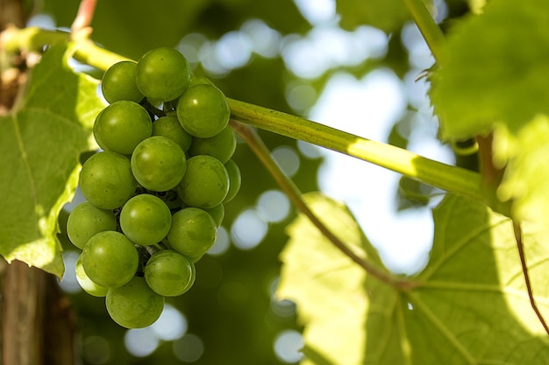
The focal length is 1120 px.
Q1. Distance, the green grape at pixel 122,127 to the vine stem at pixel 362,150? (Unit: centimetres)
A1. Approx. 7.2 centimetres

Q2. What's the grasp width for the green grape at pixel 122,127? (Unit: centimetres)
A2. Approx. 1.7 centimetres

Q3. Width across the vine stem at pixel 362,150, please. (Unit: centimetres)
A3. Approx. 0.6 centimetres

